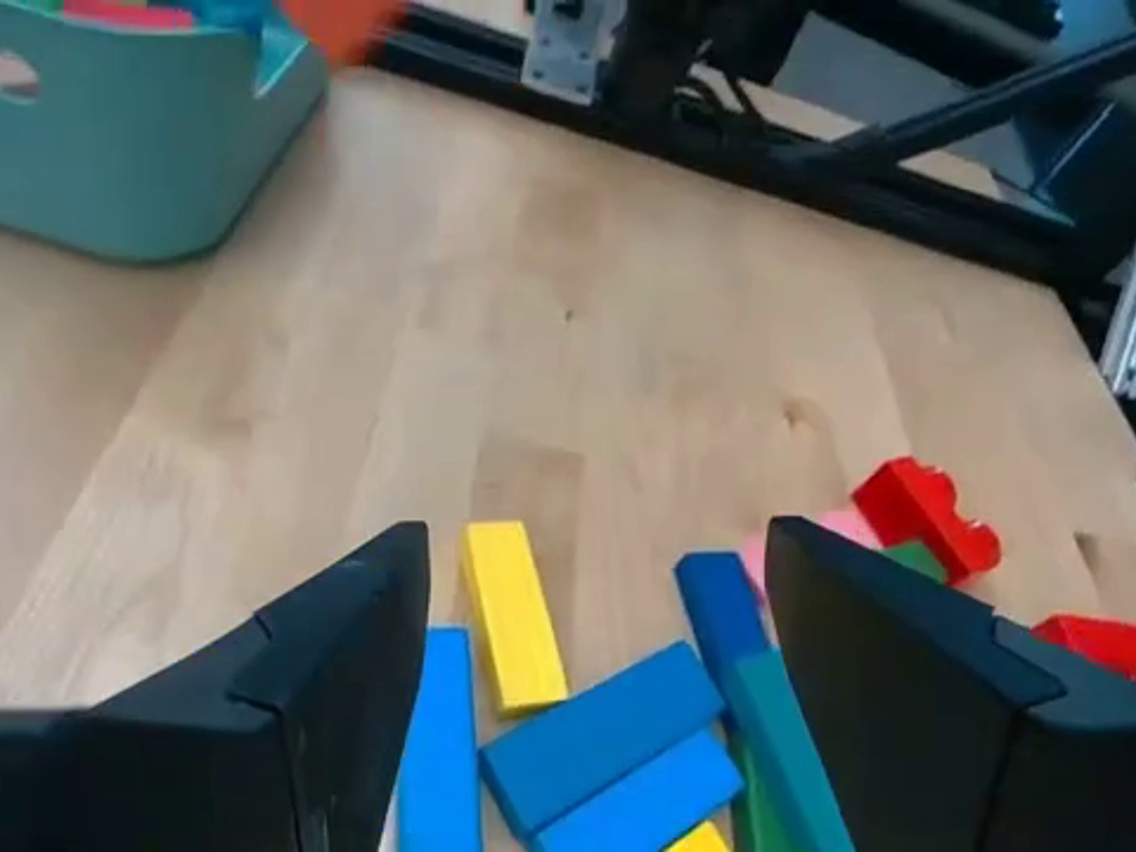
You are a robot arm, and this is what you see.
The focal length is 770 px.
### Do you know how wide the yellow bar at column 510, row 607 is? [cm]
2.6 cm

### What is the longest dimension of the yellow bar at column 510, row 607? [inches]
Roughly 2.8 in at its longest.

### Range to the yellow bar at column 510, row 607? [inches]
Roughly 11.0 in.

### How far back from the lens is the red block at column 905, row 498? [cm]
Its depth is about 35.4 cm.

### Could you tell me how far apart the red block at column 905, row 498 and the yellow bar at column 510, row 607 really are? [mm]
approx 199 mm

